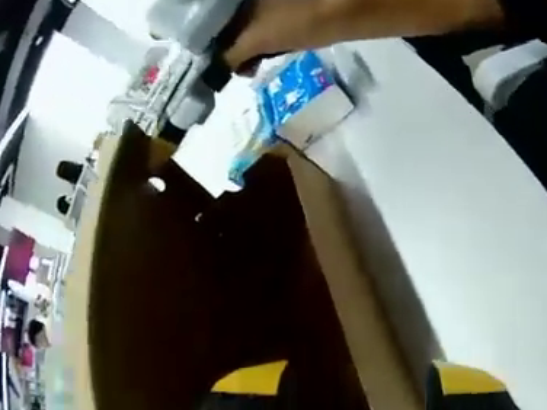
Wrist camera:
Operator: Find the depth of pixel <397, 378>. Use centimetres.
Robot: It's roughly 19.9 cm from the lens.
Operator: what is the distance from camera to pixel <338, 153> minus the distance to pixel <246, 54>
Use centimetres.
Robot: I'd say 13.7 cm.
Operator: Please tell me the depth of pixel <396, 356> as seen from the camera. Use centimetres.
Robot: The depth is 22.2 cm.
